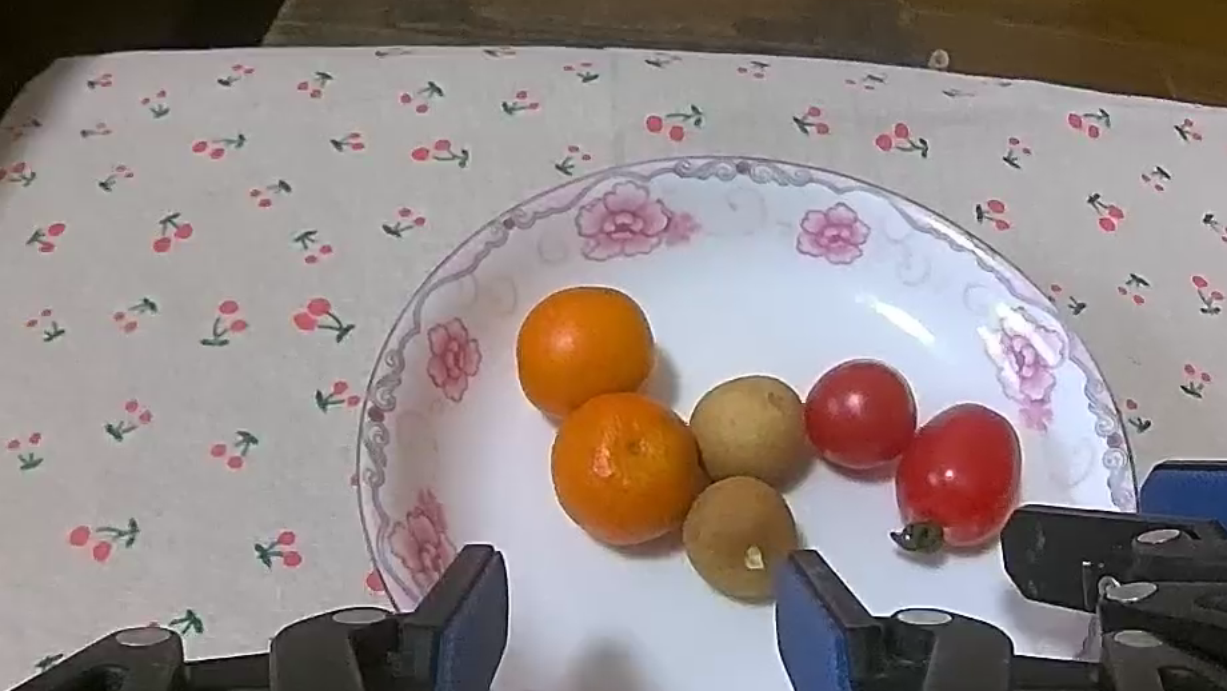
Ignore everything else; how wide is the cherry tomato at (862, 412)? Approx. 28 millimetres
Checking: how far is the yellow-green oval fruit at (735, 534) from the cherry tomato at (862, 412)? Approx. 47 millimetres
I want to know how far the cherry-print cloth at (99, 407) is from the camera. Approx. 251 millimetres
